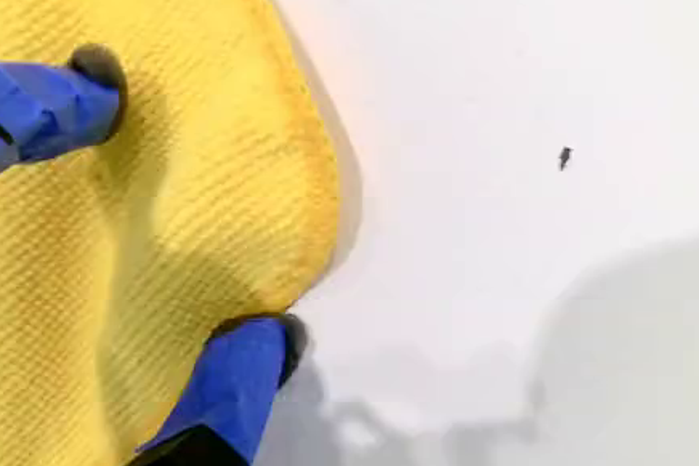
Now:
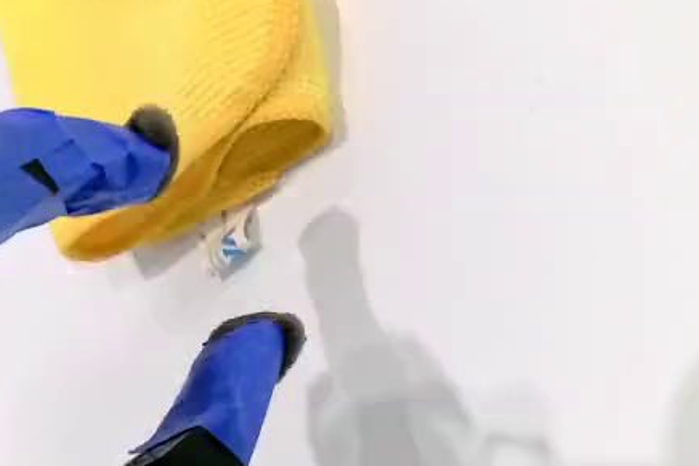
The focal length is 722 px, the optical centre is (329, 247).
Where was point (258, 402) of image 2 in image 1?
on the gripper
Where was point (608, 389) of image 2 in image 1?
out of view
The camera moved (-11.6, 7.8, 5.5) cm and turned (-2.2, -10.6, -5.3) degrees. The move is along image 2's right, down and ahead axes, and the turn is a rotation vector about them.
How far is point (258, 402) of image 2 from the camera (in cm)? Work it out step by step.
Same point in image 1: it moves with the camera, so can't triangulate
Estimated depth ≈ 11.7 cm
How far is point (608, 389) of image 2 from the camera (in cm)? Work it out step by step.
Same point in image 1: out of view, so can't triangulate
Estimated depth ≈ 16.2 cm
